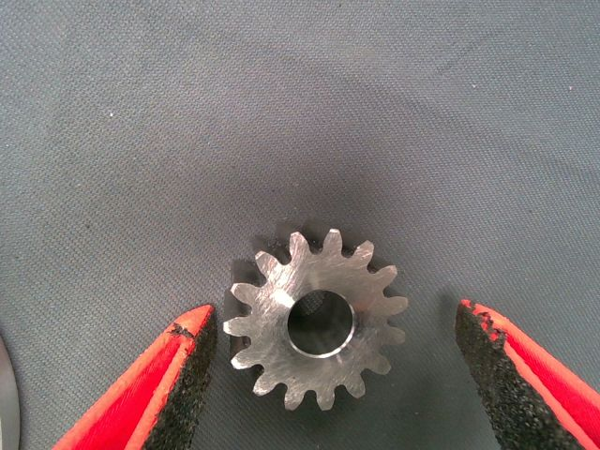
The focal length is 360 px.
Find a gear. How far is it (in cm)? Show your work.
Location: (323, 271)
Edge pixels: (256, 261), (364, 369)
Span in the image = √((364 − 256)² + (369 − 261)²) = 153 px
True span ≈ 4.0 cm
Distance from the camera = focal length × true span / span in the image = 360 × 4.0 / 153 = 9.4 cm
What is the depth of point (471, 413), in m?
0.119
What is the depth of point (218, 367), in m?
0.099
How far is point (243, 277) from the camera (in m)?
0.097
